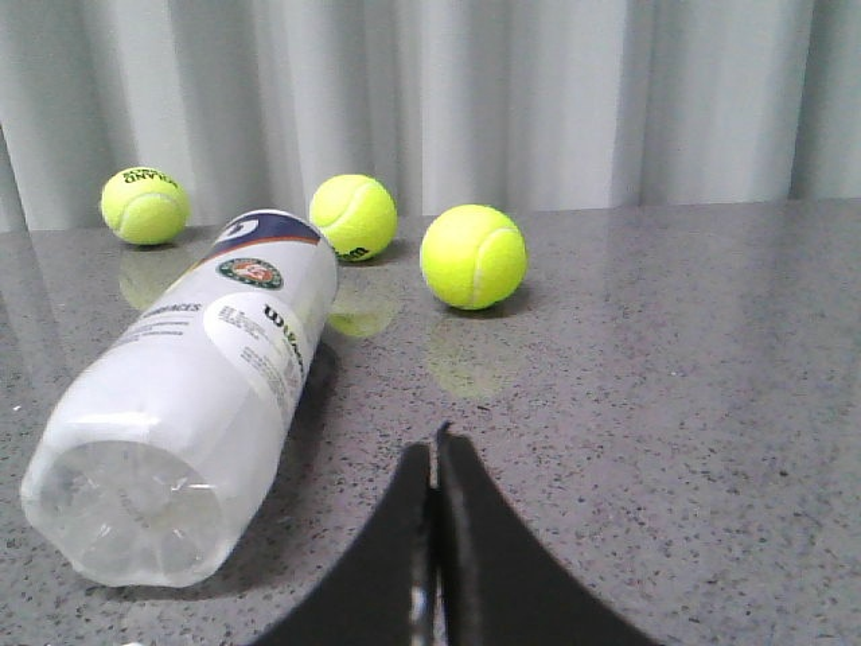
The true width of the ball at (474, 261) is 2.6 inches.
Looking through the camera, the ball at (474, 261) is about 15.3 inches away.
